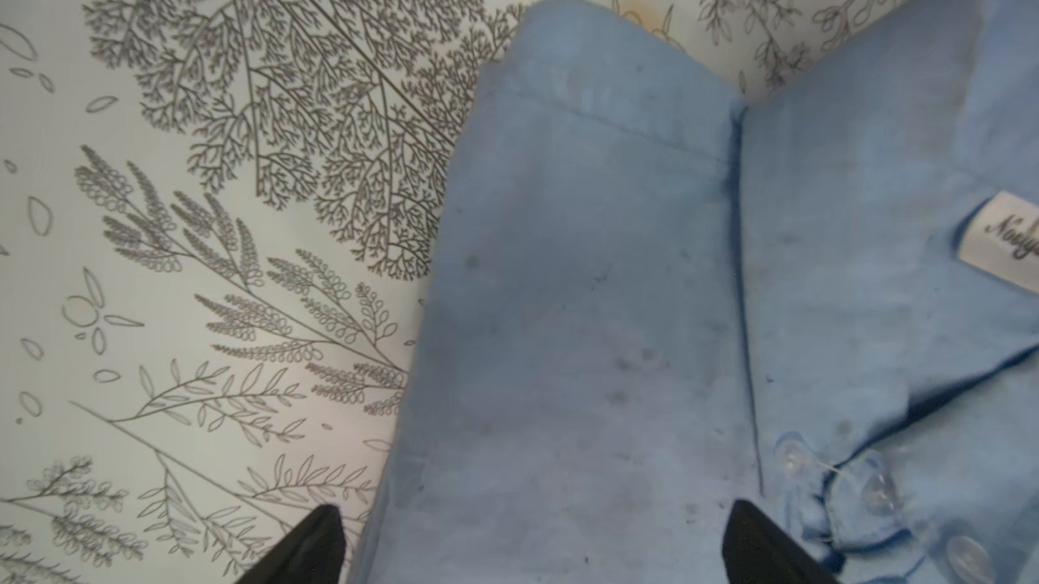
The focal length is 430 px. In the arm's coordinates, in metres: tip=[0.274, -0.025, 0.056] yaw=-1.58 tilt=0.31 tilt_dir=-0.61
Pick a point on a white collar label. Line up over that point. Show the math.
White collar label: at (1025, 249)
Going straight down, the gripper lands at: (503, 426)
Offset right in the image: about 0.136 m
Offset up in the image: about 0.052 m
Image right, in the arm's axes = (cos(yaw), sin(yaw)) = (cos(-1.58), sin(-1.58)) = (-0.009, -1.000)
Image up, in the arm's axes = (-sin(yaw), cos(yaw)) = (1.000, -0.009)
Move = offset right * image right + offset up * image up = 0.136 * (-0.009, -1.000) + 0.052 * (1.000, -0.009) = (0.051, -0.136) m
Target = tip + move = (0.274, -0.025) + (0.051, -0.136) = (0.325, -0.161) m
Distance to move = sqrt(0.051^2 + (-0.136)^2) = 0.145 m
Lined up to begin with (within 0.02 m)? 0.145 >= 0.02, so no
